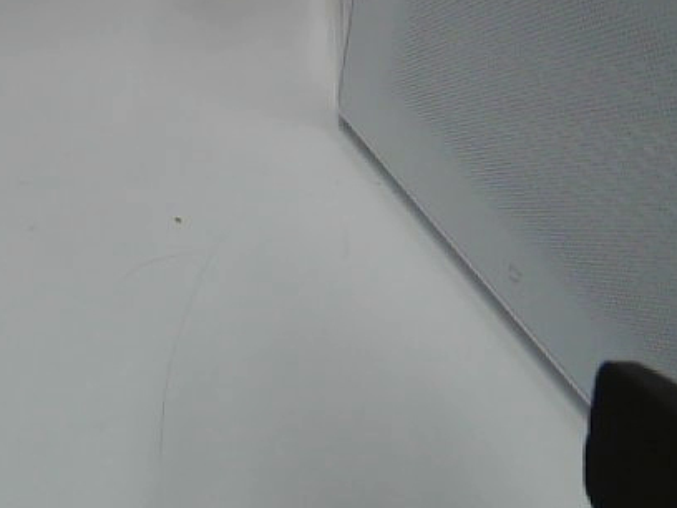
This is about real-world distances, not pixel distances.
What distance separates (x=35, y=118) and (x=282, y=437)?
28.9cm

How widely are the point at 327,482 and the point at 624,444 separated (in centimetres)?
29.2

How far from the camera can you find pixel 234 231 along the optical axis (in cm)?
49.0

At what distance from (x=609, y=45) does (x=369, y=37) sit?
17.9 cm

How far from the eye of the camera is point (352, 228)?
1.645ft

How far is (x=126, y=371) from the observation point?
1.377ft

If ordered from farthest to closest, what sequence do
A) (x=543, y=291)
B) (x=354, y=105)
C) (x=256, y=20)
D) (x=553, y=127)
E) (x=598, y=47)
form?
(x=256, y=20) > (x=354, y=105) > (x=543, y=291) > (x=553, y=127) > (x=598, y=47)

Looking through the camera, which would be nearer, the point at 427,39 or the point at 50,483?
the point at 50,483

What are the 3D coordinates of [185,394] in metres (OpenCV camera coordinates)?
(-0.078, 0.072, 0.415)

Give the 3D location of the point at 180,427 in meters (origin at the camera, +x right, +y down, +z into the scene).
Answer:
(-0.079, 0.086, 0.402)

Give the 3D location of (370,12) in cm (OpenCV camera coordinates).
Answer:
(1.8, -14.0, 47.7)

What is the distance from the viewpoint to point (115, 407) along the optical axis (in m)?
0.406

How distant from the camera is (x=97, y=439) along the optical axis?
393 mm

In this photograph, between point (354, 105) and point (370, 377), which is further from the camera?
point (354, 105)

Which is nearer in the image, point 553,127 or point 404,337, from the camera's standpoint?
point 553,127

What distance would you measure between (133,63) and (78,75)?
40 mm

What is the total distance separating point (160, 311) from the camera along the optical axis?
447 mm

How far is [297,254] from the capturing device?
19.03 inches

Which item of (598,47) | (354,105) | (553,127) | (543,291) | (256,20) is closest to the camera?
(598,47)

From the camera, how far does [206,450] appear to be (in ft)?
1.298

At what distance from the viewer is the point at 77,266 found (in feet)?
1.516

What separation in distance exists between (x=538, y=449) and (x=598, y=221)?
117 mm

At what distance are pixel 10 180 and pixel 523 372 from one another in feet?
1.073
